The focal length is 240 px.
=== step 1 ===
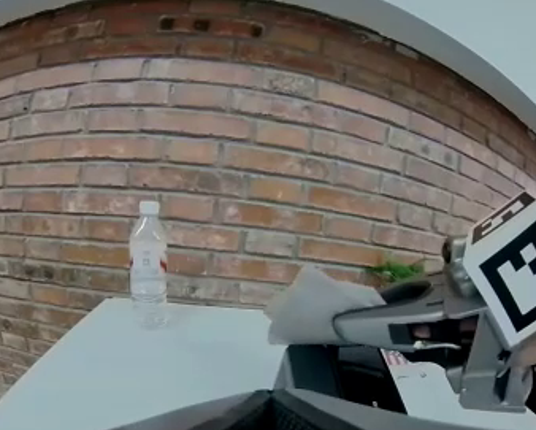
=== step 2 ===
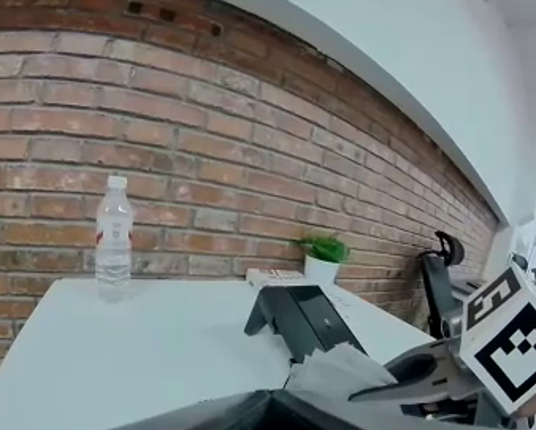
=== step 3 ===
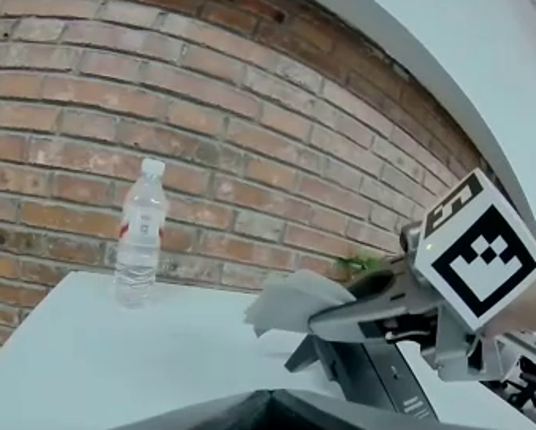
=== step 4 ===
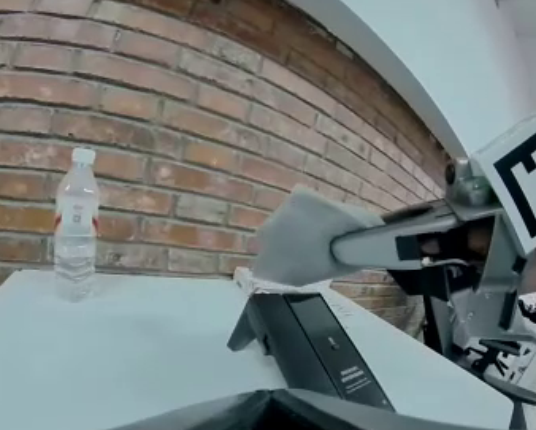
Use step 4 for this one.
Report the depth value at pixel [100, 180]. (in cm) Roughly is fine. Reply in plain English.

Judging by eye, pixel [100, 180] is 41 centimetres from the camera.

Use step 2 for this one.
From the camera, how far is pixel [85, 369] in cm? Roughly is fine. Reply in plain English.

The camera is separated from pixel [85, 369] by 20 centimetres.

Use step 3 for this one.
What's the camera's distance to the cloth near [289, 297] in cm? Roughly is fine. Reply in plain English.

Measured from the camera, the cloth near [289, 297] is 22 centimetres away.

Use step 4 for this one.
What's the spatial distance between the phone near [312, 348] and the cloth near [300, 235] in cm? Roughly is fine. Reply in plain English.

The 3D distance between the phone near [312, 348] and the cloth near [300, 235] comes to 12 centimetres.

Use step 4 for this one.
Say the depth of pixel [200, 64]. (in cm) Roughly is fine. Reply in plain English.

Pixel [200, 64] appears at a camera distance of 47 centimetres.

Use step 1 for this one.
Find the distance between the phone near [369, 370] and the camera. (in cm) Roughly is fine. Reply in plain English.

The camera sees the phone near [369, 370] at a depth of 21 centimetres.

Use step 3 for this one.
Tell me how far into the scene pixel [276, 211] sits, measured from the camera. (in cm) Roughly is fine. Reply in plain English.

Pixel [276, 211] sits 54 centimetres from the camera.

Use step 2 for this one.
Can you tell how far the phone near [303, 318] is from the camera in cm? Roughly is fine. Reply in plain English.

The phone near [303, 318] is at a depth of 31 centimetres.

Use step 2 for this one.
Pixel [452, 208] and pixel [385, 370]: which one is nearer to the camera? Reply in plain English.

In the depth comparison of pixel [452, 208] and pixel [385, 370], the closer one is pixel [385, 370].

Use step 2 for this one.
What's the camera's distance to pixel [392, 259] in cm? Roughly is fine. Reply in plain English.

The depth of pixel [392, 259] is 102 centimetres.

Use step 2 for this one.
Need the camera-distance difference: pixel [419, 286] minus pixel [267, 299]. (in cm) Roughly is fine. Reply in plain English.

The depth of pixel [419, 286] exceeds that of pixel [267, 299] by 91 centimetres.

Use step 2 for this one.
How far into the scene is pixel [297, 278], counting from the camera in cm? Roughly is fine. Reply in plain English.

The camera sees pixel [297, 278] at a depth of 66 centimetres.

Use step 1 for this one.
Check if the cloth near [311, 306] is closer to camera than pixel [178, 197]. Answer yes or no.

Yes

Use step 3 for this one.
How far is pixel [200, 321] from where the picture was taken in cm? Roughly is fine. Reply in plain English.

Pixel [200, 321] lies at roughly 36 centimetres from the camera.

